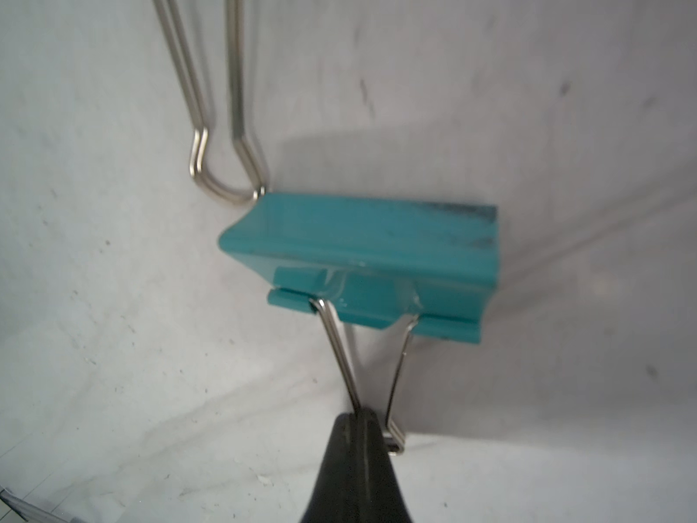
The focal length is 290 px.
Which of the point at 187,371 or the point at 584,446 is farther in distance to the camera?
the point at 187,371

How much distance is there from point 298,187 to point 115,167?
2.26 inches

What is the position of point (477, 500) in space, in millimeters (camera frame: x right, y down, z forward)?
(42, 72, 94)

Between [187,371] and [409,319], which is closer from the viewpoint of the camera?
[409,319]

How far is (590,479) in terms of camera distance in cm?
7.5

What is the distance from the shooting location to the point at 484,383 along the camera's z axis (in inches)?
2.91

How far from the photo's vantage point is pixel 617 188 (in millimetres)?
48

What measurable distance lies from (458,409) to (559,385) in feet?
0.085

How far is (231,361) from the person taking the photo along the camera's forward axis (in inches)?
4.17

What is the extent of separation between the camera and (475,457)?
8.6 cm

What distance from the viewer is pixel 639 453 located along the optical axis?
0.220 ft

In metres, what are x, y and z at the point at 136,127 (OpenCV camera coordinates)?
(-0.054, -0.032, 0.076)

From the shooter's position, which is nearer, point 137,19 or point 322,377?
point 137,19

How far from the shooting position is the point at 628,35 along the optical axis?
40 millimetres

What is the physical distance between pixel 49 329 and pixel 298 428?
0.132 m

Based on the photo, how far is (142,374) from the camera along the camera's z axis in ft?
0.435

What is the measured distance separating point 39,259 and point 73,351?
5.0 cm

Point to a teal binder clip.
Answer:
(366, 253)
